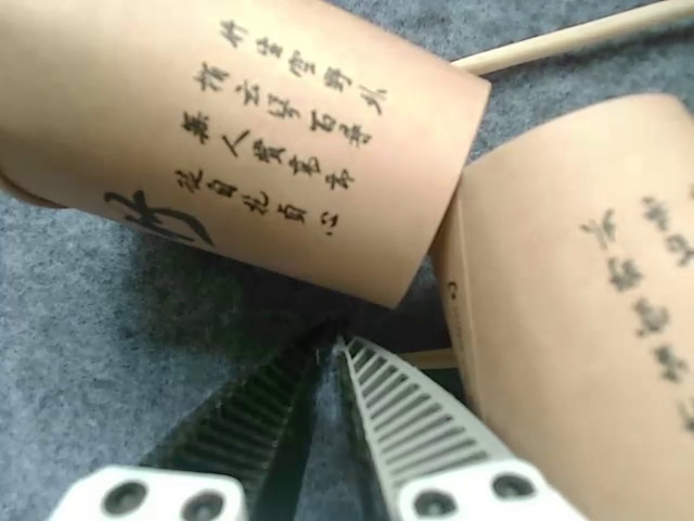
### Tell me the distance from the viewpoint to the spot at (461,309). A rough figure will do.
The range from the camera to the spot at (461,309) is 0.09 m.

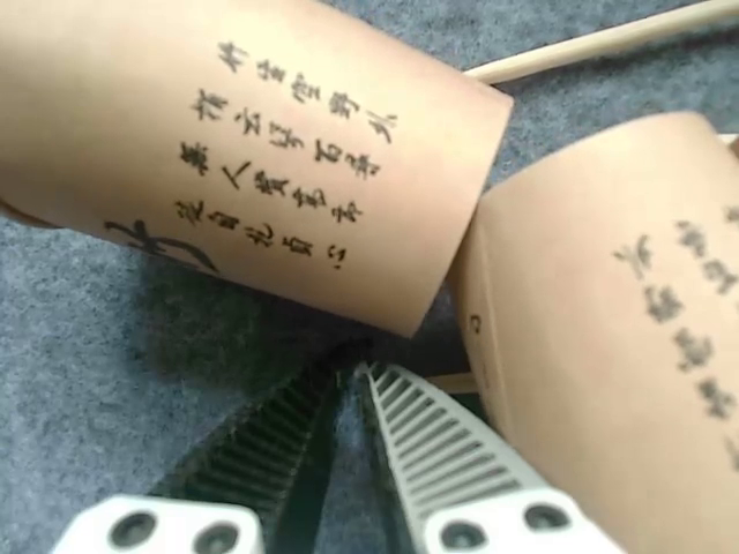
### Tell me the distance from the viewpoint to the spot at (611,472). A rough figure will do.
The range from the camera to the spot at (611,472) is 0.07 m.

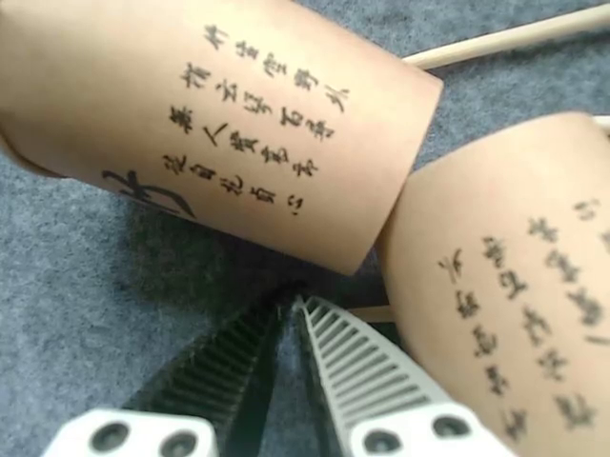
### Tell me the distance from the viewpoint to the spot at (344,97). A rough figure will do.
The range from the camera to the spot at (344,97) is 0.08 m.

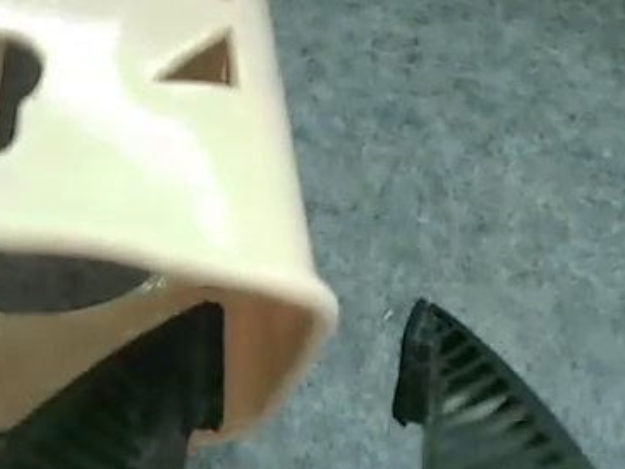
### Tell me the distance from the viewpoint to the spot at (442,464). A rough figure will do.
The range from the camera to the spot at (442,464) is 0.09 m.

